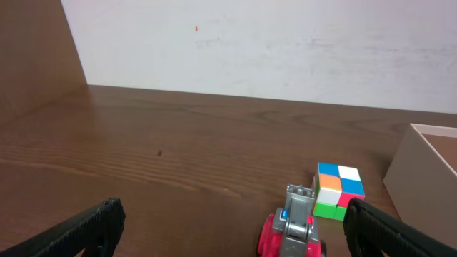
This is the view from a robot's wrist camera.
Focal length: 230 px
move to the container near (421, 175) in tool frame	right: 21.6 cm; down: 8.8 cm; forward: 13.9 cm
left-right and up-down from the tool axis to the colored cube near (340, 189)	right: 12.8 cm; down: 10.8 cm
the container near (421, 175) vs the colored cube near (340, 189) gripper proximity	colored cube
